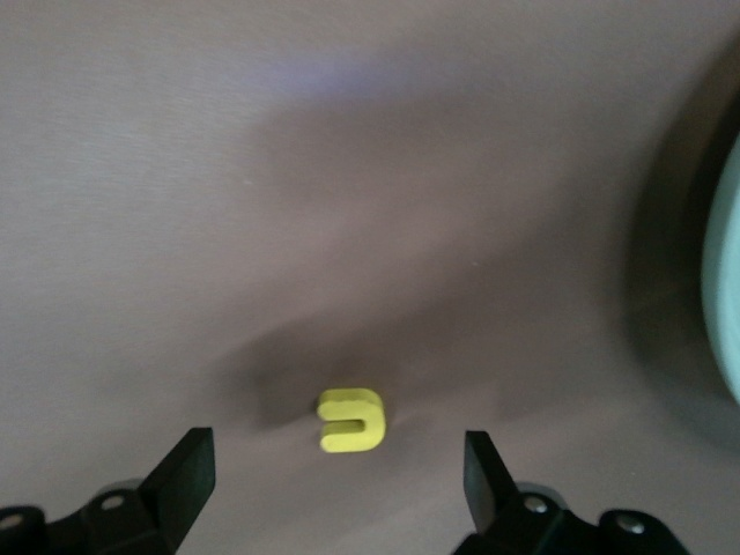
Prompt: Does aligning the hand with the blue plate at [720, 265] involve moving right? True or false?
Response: true

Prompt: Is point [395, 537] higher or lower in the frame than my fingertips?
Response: lower

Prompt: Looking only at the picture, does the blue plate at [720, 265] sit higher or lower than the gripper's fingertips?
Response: higher

